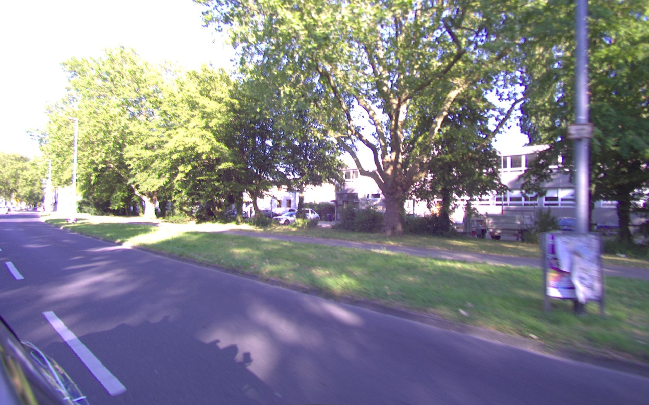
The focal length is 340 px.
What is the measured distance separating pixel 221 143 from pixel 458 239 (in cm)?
1687

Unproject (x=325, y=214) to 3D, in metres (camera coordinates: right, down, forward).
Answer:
(0.84, 1.88, 51.10)

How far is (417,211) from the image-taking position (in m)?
22.1

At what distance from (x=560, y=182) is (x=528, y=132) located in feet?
62.3

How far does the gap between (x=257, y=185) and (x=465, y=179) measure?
1670 cm

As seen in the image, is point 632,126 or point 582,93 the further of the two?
point 632,126

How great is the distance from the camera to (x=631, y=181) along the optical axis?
44.2ft

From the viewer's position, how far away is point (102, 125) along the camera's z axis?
103 ft

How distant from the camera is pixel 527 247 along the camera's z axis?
12.5 metres

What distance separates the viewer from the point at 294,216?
3252cm

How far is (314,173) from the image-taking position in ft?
87.5

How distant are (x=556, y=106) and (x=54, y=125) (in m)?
45.3

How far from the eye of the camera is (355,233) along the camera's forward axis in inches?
716

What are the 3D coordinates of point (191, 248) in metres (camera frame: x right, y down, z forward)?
(-4.06, 1.45, 10.67)

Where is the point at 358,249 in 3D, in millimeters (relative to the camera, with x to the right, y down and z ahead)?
(1229, 1474, 10587)

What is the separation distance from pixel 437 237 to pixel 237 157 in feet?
59.1

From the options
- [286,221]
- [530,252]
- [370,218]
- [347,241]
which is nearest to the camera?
[530,252]

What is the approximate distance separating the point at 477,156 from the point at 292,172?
15.8 metres

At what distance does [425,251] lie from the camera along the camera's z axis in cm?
1124

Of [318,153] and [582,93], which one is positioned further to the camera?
[318,153]

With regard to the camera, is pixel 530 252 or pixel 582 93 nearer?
pixel 582 93

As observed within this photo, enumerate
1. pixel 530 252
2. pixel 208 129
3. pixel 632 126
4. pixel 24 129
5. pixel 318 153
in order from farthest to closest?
1. pixel 24 129
2. pixel 318 153
3. pixel 208 129
4. pixel 530 252
5. pixel 632 126

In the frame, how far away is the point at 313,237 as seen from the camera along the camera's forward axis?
1585cm
